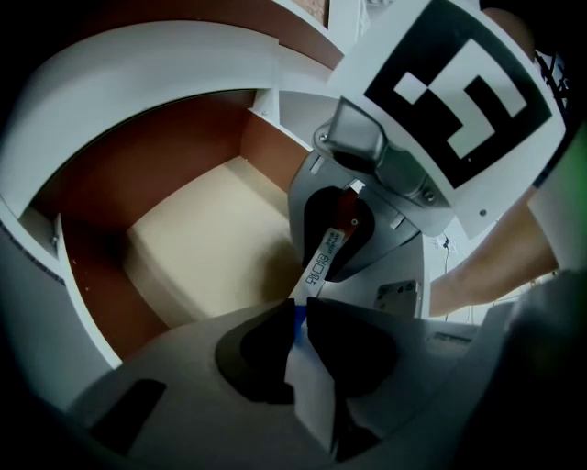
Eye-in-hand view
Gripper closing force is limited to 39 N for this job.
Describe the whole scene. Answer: A wide, fisheye view looks past dark gripper fingers holding a slim item with a white printed label. Behind it is an open drawer or box with reddish-brown sides and a pale bottom. A large black-and-white square marker is at the upper right, with part of a person's arm near the right edge.
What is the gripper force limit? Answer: The closing force limit is 39 N.
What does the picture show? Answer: A gripper holds a slim, labelled item in front of an open compartment with brown sides and a pale bottom.
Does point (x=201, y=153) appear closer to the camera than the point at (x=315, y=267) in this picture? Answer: no
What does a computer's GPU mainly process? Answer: Graphics and parallel calculations
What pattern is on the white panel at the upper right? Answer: It has a blocky black-and-white square marker pattern.
